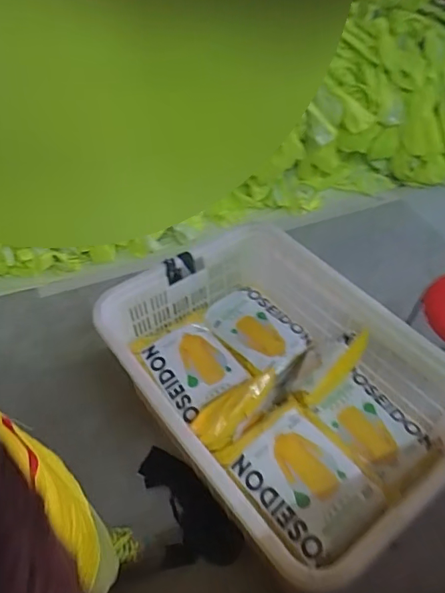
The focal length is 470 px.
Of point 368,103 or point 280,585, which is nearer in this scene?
point 280,585

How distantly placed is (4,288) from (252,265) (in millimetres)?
963

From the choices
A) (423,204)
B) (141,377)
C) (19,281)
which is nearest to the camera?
(141,377)

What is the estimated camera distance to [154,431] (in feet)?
4.280

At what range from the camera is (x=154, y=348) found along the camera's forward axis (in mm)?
1217

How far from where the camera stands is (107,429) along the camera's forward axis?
1.365 meters

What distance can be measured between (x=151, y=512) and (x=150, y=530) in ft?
0.162

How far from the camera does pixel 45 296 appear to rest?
1.694 metres

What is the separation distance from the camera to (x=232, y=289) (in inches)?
54.54

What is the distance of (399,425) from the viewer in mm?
1112

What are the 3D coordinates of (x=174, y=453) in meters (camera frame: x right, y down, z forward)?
(-0.131, 0.425, 1.266)

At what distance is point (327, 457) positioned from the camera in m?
1.001

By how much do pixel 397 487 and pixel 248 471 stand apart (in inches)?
12.25

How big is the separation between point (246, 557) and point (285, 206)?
1.370 m

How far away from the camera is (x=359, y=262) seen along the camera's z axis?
187.0cm

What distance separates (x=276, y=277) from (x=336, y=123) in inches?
36.77

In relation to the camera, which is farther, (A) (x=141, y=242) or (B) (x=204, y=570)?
(A) (x=141, y=242)

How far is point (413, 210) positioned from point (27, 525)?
203.7 cm

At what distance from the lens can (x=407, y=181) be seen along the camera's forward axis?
217.7 cm

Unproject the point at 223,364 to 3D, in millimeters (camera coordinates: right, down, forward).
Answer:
(3, 174, 1202)

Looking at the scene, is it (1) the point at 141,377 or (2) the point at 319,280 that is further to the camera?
(2) the point at 319,280

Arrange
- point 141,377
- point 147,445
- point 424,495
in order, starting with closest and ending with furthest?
point 424,495 → point 141,377 → point 147,445

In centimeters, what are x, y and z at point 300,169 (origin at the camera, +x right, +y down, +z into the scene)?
(33.1, -54.2, 199.6)
